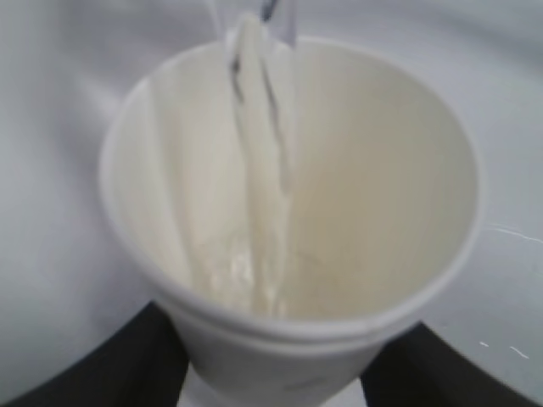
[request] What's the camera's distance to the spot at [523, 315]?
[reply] Approximately 7.2 in.
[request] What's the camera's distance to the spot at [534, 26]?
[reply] Approximately 13.6 in.
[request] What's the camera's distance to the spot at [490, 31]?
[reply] Approximately 13.1 in.
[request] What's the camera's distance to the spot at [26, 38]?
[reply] Approximately 10.9 in.
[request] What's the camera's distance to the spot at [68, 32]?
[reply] Approximately 11.2 in.
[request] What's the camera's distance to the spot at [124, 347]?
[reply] Approximately 3.2 in.
